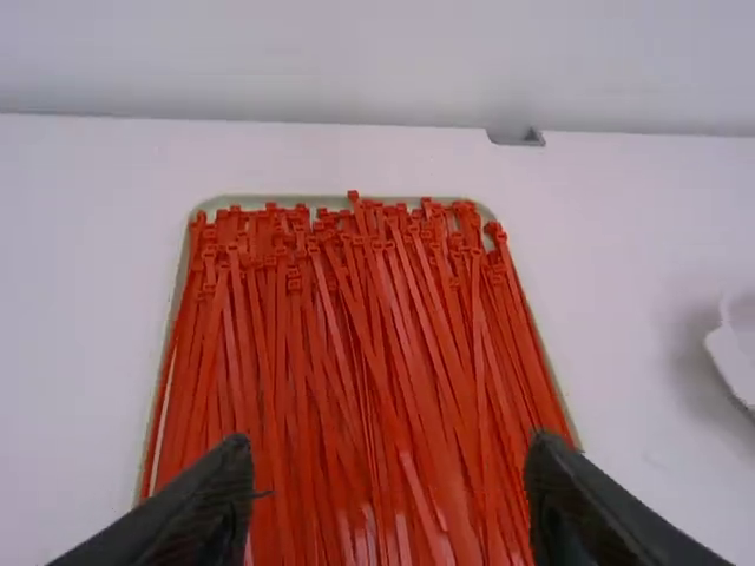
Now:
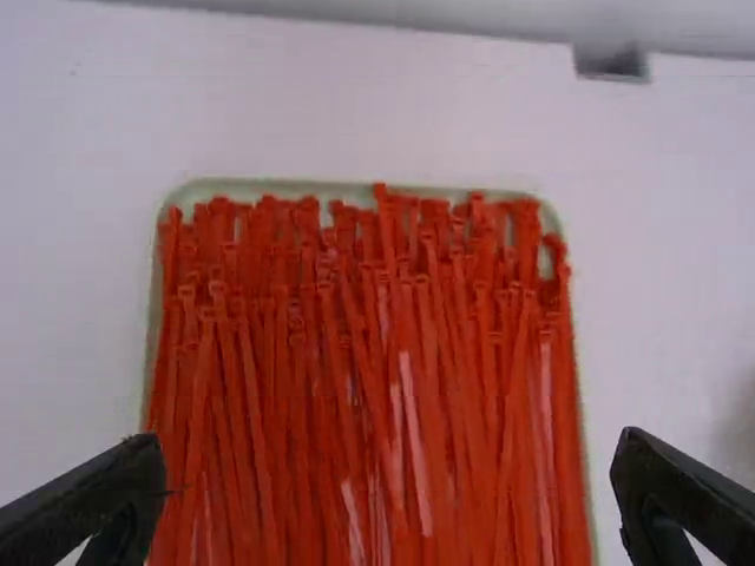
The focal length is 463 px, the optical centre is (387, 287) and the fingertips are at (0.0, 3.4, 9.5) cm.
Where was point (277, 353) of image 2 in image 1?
[278, 294]
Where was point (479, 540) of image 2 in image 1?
[465, 429]
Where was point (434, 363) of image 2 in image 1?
[406, 297]
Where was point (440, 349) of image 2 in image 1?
[409, 287]
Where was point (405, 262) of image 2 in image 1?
[376, 239]
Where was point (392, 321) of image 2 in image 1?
[369, 271]
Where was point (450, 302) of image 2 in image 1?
[413, 257]
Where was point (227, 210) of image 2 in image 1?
[239, 214]
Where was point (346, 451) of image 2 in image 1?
[336, 361]
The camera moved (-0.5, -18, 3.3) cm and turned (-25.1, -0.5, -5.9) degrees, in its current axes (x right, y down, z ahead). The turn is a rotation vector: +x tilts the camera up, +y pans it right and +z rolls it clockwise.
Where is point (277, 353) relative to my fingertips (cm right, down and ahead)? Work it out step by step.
Match in image 1: (278, 294)
Lens distortion: small
Without the rotation = (278, 294) rotated by (25.1, 0.5, 5.9) degrees = (283, 66)
Disparity in y = 66 - 353 = -287 px
Pixels from centre = 66 - 287 = -221 px
Depth = (focal length * move down - pixels from centre * move ahead) / disparity = (463 * (-18) - (-221) * 3.3) / (-287) = (-8334 - (-729.3)) / (-287) = -7604.7 / (-287) = 26.5 cm
Right of the camera = (x - centre x) * depth / focal length = (277 - 387) * 26.5 / 463 = -6.3 cm
Down from the camera = (y - centre y) * depth / focal length = (353 - 287) * 26.5 / 463 = 3.8 cm
Offset = (right, down, depth) - fingertips = (-6.3, 3.8, 26.5) - (0.0, 3.4, 9.5) = (-6.3, 0.4, 17.0) cm
Would the fingertips close on that exact spot? no
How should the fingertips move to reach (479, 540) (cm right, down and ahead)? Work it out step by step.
Match in image 1: (465, 429)
Lens distortion: small
Without the rotation = (465, 429) rotated by (25.1, 0.5, 5.9) degrees = (462, 229)
Disparity in y = 229 - 540 = -311 px
Pixels from centre = 229 - 287 = -58 px
Depth = (focal length * move down - pixels from centre * move ahead) / disparity = (463 * (-18) - (-58) * 3.3) / (-311) = (-8334 - (-191.4)) / (-311) = -8142.6 / (-311) = 26.2 cm
Right of the camera: about 5.3 cm
Down from the camera: about 14.5 cm
Offset = (right, down, depth) - fingertips = (5.3, 14.5, 26.2) - (0.0, 3.4, 9.5) = (5.3, 11.1, 16.7) cm
Would the fingertips close on that exact spot? no
